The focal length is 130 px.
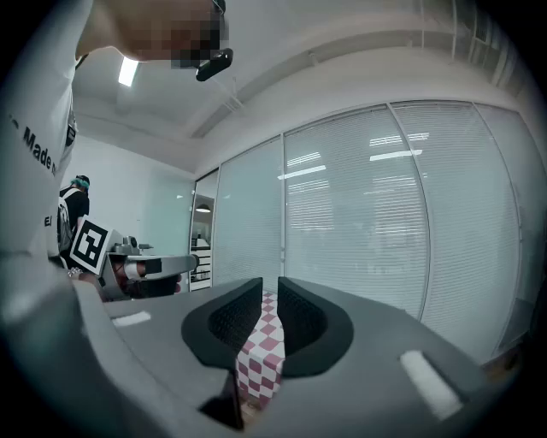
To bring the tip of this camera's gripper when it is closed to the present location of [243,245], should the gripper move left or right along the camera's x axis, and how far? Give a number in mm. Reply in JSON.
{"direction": "left", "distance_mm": 343}

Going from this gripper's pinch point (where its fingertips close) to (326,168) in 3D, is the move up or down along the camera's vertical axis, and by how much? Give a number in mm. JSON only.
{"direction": "up", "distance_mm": 484}

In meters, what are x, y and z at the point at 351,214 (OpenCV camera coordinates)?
(0.602, -0.024, 0.905)

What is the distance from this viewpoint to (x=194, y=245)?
98.69 inches

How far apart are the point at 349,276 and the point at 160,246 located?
2.887 meters

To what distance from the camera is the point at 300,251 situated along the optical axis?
3.562 ft

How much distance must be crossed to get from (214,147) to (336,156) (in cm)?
228.5

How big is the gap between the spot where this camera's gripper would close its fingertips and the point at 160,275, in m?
0.155

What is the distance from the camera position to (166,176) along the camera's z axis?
2.067 m

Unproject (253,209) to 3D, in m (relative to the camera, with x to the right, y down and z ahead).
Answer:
(-0.225, -0.093, 1.444)

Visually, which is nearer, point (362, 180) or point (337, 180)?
point (362, 180)

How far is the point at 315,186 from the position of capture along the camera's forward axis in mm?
1094

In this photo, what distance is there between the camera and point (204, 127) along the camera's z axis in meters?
2.370

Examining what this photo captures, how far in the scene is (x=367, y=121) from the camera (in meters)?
0.885

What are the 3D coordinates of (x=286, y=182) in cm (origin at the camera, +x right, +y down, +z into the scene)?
(13.4, -34.8, 126.2)

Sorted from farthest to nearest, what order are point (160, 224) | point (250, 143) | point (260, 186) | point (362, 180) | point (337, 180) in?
point (160, 224), point (250, 143), point (260, 186), point (337, 180), point (362, 180)

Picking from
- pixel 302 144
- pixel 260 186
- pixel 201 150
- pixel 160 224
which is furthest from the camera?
pixel 201 150

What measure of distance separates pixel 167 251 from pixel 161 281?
2.680 meters

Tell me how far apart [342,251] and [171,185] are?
2.994m

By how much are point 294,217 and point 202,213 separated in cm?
229.6

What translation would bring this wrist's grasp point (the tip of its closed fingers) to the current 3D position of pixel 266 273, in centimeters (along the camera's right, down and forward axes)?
(-6.4, 50.8, 112.8)

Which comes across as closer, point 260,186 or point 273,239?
point 273,239

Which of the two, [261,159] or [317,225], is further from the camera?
[261,159]

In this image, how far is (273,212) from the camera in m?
1.291

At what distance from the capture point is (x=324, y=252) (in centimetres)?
97.5

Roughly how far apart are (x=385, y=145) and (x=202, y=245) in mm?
3315

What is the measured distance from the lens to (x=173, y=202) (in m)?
2.193
